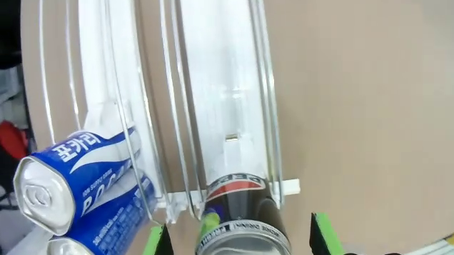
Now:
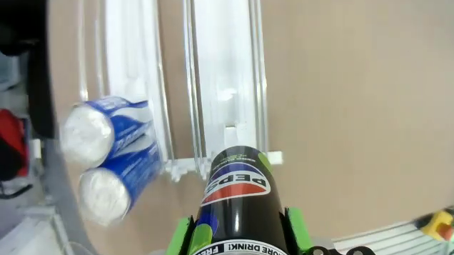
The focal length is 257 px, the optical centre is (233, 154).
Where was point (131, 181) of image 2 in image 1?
[108, 247]
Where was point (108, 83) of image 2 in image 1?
[86, 105]
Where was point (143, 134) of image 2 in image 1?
[129, 169]
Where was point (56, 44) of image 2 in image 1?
[28, 63]
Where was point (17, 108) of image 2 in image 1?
[19, 118]
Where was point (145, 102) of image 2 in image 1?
[128, 130]
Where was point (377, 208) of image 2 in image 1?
[406, 232]
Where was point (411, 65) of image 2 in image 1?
[447, 66]
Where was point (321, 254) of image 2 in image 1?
on the gripper
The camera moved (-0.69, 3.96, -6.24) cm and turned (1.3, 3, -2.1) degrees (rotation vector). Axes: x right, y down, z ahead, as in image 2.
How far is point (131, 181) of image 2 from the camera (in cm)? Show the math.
In image 1: (108, 247)
Lens distortion: too large to triangulate
Depth by eye ≈ 21.1 cm
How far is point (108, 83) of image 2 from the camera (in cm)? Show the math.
In image 1: (86, 105)
Lens distortion: too large to triangulate
Depth by eye ≈ 30.1 cm
